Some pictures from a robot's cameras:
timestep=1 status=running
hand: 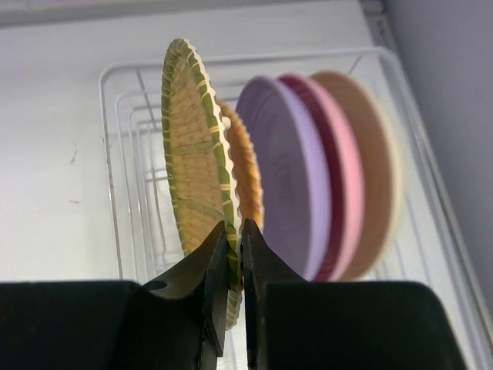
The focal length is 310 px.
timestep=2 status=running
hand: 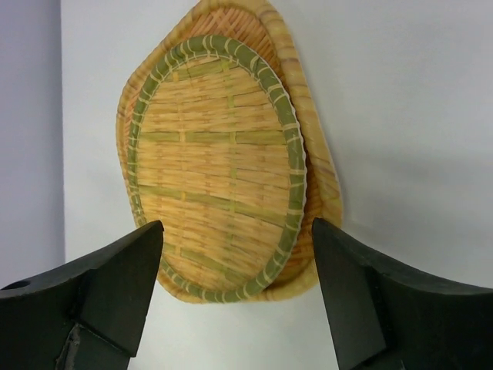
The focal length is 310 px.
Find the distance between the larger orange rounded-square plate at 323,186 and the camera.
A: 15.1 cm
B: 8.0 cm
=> A
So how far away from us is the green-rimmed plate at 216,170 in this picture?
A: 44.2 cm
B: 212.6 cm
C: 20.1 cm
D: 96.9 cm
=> C
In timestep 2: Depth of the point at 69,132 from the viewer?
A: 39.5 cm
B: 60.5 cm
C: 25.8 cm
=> A
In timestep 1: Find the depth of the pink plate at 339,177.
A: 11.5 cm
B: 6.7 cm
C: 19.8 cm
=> C
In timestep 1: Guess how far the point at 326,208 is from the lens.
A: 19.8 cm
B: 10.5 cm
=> A
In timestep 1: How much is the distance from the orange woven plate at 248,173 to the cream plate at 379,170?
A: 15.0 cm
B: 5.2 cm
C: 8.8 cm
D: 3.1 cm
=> C
